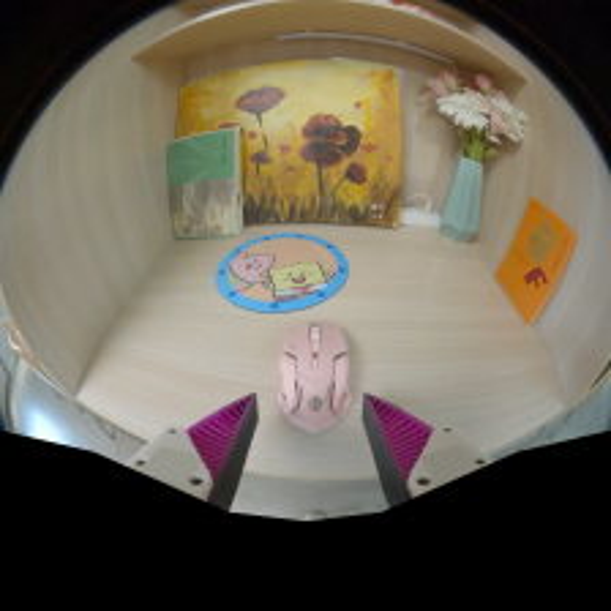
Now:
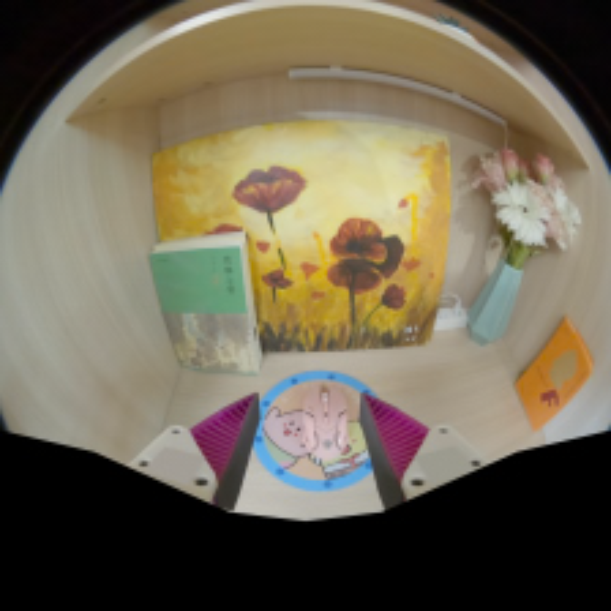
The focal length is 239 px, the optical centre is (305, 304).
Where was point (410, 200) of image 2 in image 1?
[364, 103]
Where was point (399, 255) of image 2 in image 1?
[357, 139]
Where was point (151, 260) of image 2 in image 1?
[168, 148]
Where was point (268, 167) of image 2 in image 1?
[260, 87]
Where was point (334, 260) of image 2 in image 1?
[304, 142]
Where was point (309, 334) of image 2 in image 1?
[284, 203]
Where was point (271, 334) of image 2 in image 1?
[253, 204]
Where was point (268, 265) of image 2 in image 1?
[255, 148]
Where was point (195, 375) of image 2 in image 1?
[184, 242]
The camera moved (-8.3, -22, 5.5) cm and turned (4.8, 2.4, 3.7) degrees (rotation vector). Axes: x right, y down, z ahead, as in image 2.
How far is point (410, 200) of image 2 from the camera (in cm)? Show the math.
Same point in image 1: (364, 103)
Lens distortion: too large to triangulate
Depth by eye ≈ 31.4 cm
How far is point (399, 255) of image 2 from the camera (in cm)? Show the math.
Same point in image 1: (357, 139)
Lens distortion: too large to triangulate
Depth by eye ≈ 35.6 cm
